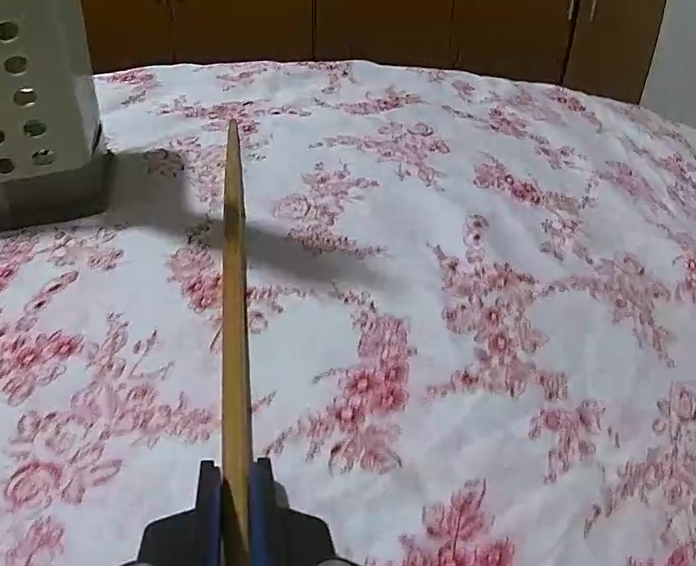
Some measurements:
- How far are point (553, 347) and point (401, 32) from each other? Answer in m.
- 1.377 m.
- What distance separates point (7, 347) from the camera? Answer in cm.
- 14.6 cm.
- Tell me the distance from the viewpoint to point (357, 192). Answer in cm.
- 23.3 cm.
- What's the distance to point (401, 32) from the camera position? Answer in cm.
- 133.8 cm.
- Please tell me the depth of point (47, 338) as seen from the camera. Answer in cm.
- 15.1 cm.
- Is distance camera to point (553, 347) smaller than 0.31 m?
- Yes.
